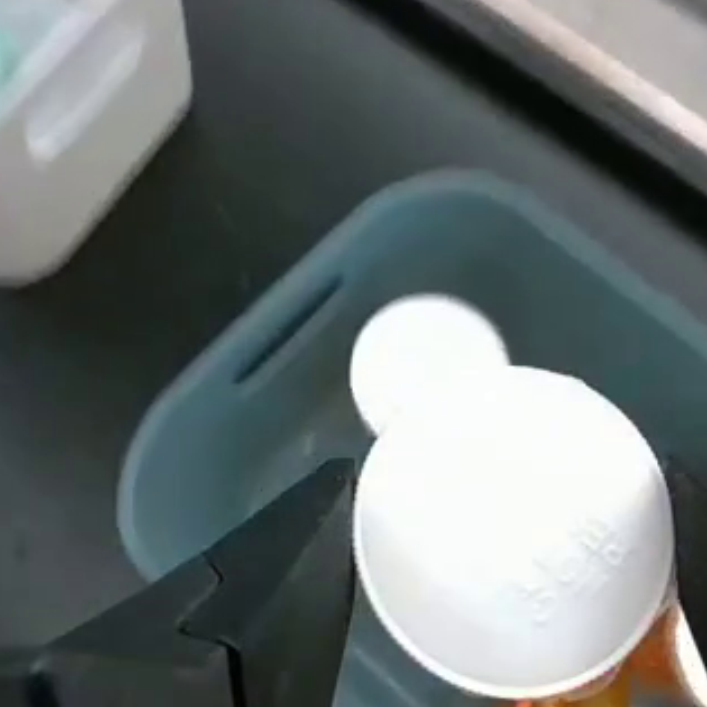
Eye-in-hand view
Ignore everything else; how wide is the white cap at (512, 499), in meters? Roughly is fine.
Approximately 0.04 m.

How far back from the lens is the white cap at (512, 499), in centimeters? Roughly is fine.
That's 10 cm.

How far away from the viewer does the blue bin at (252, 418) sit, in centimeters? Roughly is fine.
It's about 23 cm away.

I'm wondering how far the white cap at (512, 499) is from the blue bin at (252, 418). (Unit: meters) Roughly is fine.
Straight line: 0.15 m.

